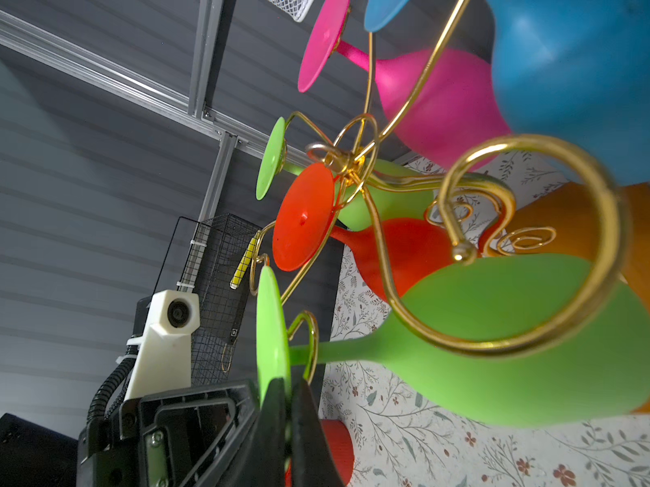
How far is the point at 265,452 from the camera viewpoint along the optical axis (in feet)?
0.203

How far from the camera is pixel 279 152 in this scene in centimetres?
23.3

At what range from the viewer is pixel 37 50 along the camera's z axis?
18.51 inches

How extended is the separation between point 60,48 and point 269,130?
1.464 ft

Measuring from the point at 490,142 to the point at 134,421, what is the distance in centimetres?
20.0

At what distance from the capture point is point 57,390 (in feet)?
1.472

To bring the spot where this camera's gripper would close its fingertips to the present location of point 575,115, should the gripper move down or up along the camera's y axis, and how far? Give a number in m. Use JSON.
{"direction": "up", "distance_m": 0.105}

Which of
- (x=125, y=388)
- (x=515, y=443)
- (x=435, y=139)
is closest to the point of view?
(x=125, y=388)

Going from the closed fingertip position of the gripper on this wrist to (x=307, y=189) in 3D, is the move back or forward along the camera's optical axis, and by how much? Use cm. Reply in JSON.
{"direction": "forward", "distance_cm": 9.9}

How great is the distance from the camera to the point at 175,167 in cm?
59.6

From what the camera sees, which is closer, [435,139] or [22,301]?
[435,139]

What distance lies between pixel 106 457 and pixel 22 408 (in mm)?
541

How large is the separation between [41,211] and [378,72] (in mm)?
640

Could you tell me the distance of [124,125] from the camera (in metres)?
0.550

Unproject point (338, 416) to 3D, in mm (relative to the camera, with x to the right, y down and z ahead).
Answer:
(25, 352, 607)

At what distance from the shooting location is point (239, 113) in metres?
0.617

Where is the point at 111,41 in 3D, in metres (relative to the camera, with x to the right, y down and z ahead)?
(-0.409, -0.363, 0.470)

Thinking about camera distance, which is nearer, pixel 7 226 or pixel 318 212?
pixel 318 212

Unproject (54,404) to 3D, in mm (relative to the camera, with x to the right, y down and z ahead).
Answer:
(-496, 277, 444)

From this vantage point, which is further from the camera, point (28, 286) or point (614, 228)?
point (28, 286)

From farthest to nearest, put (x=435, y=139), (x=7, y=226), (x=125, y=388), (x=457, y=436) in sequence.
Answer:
(x=7, y=226) > (x=457, y=436) > (x=435, y=139) > (x=125, y=388)

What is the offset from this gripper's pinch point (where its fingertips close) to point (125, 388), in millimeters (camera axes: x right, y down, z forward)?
(-124, 43, 76)

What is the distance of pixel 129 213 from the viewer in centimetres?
53.8

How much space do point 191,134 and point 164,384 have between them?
60.2 cm

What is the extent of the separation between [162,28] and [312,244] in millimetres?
516

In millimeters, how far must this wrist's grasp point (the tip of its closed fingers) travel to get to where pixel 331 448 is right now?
533

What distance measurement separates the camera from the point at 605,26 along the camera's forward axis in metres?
0.122
